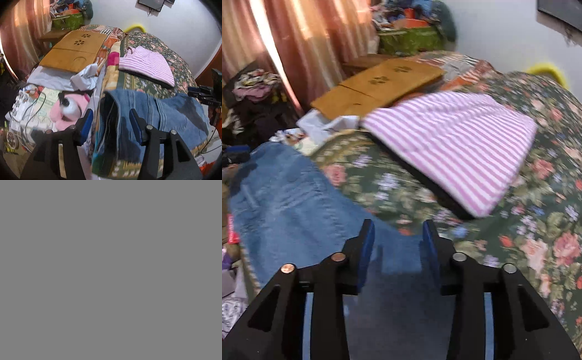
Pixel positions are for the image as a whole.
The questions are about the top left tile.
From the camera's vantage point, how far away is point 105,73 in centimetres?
40.8

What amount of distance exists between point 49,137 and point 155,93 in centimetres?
32.5

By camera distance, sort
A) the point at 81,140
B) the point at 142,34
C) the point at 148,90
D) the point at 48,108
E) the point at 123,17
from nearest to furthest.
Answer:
the point at 81,140, the point at 148,90, the point at 48,108, the point at 142,34, the point at 123,17

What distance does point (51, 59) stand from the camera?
384mm

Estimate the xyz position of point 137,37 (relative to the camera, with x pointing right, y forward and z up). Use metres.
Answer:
(0.237, 0.644, 0.478)

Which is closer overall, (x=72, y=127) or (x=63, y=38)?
(x=72, y=127)

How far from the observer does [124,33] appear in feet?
2.73

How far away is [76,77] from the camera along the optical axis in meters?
0.34

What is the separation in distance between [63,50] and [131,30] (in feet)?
4.42

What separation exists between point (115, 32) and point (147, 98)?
910 millimetres

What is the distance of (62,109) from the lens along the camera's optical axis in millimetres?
254

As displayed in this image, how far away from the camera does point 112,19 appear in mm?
1144

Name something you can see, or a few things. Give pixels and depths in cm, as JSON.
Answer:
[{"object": "jeans", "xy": [159, 110], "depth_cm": 19.8}]

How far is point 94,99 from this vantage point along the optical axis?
304 millimetres

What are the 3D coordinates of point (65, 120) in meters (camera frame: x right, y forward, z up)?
(-0.205, 0.327, -0.138)

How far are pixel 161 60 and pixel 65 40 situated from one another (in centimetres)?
68.2

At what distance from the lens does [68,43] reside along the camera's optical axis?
1.580ft

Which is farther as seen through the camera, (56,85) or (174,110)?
(56,85)
